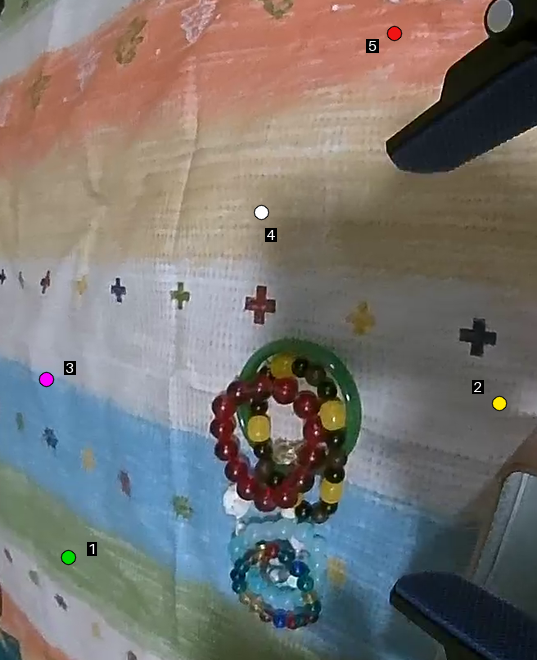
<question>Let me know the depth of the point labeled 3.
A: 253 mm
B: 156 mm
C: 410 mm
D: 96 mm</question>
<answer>C</answer>
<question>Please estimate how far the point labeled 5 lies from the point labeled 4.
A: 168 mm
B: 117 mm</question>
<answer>B</answer>
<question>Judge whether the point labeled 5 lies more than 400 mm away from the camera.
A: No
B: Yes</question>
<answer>A</answer>
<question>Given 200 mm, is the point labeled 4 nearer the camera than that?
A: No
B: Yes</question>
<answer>A</answer>
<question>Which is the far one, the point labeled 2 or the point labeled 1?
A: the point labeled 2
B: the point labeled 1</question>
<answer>B</answer>
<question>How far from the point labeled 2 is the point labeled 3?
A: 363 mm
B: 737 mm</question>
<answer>A</answer>
